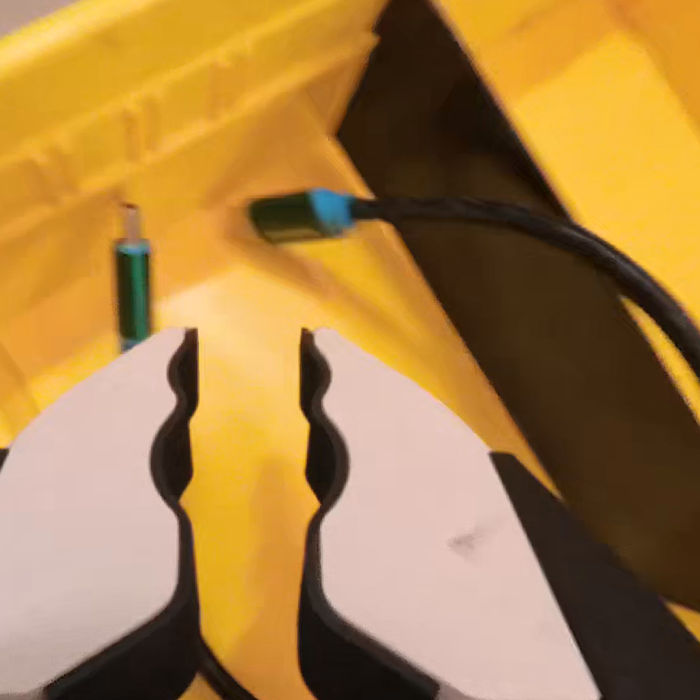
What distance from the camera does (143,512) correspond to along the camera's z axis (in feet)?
0.262

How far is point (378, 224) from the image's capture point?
9.20 inches

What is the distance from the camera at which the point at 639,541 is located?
0.213 m

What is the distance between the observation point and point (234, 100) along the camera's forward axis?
16.5 cm

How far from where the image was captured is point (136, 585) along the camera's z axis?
0.070 metres

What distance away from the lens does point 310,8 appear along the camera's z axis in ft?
0.502

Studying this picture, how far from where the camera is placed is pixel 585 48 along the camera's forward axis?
27.1cm

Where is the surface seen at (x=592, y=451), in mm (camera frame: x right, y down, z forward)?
(70, 31, 208)

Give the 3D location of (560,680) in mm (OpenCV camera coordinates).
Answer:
(20, 33, 68)

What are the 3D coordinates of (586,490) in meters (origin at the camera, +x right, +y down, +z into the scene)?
(0.073, 0.045, 0.222)

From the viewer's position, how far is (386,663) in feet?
0.219

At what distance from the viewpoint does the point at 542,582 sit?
0.257 ft
